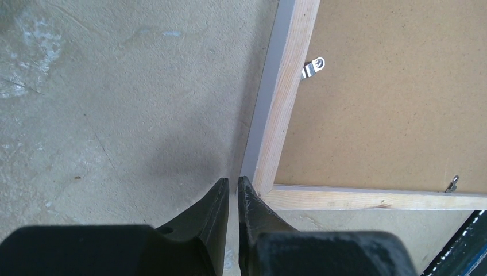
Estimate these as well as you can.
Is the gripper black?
Yes, it's black.

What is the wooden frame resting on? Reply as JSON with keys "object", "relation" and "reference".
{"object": "wooden frame", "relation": "on", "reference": "grey floor"}

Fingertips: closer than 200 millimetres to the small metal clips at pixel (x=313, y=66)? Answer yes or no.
Yes

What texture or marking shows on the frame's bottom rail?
Wood grain

